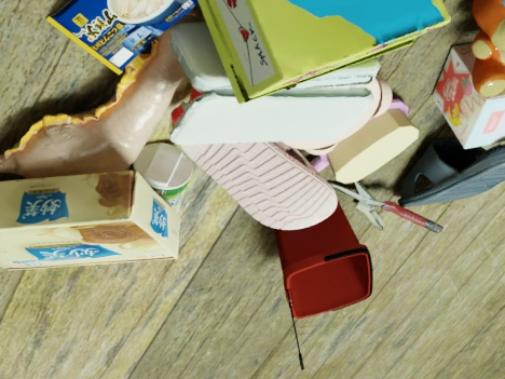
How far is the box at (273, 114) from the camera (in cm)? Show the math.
Opposite edges: (181, 65), (378, 70)
Physical size across the line of sight ≈ 19.7 cm
Apparent size = √((378 - 181)² + (70 - 65)²) = 197 px
Focal length ≈ 990 px
Distance = focal length × physical size / apparent size = 990 × 19.7 / 197 = 99.0 cm
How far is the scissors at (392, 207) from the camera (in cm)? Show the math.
Opposite edges: (336, 183), (433, 232)
Physical size across the line of sight ≈ 15.3 cm
Apparent size = √((433 - 336)² + (232 - 183)²) = 109 px
Distance = focal length × physical size / apparent size = 990 × 15.3 / 109 = 139.0 cm
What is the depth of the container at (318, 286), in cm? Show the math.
Opposite edges: (275, 231), (303, 369)
Physical size across the line of sight ≈ 18.7 cm
Apparent size = √((303 - 275)² + (369 - 231)²) = 141 px
Distance = focal length × physical size / apparent size = 990 × 18.7 / 141 = 131.3 cm
